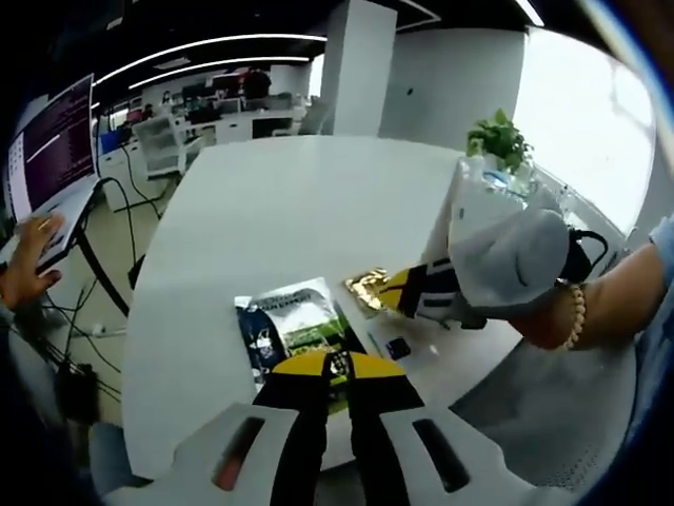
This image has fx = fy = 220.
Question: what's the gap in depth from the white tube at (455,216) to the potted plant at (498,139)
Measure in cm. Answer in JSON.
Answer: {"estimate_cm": 66.8}

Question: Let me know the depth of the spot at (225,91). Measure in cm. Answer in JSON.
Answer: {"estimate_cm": 296.2}

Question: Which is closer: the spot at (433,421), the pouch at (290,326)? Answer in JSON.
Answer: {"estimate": "spot at (433,421)"}

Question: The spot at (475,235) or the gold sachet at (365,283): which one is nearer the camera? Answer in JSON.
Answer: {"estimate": "spot at (475,235)"}

